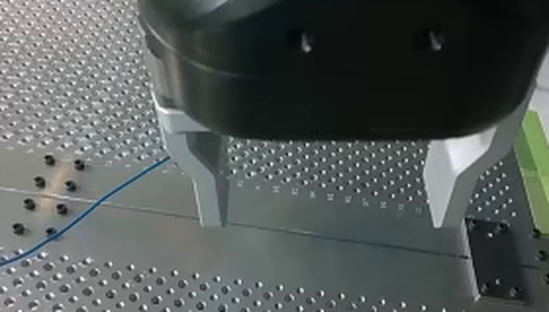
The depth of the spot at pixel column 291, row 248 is fifty-nine centimetres.
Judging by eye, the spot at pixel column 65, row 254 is fifty-five centimetres from the camera.
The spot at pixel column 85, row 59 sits seventy-four centimetres from the camera.
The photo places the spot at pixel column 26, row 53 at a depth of seventy-three centimetres.
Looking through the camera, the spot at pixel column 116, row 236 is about fifty-seven centimetres away.
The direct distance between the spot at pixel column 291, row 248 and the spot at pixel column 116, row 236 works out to seventeen centimetres.
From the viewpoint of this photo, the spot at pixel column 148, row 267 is fifty-five centimetres away.
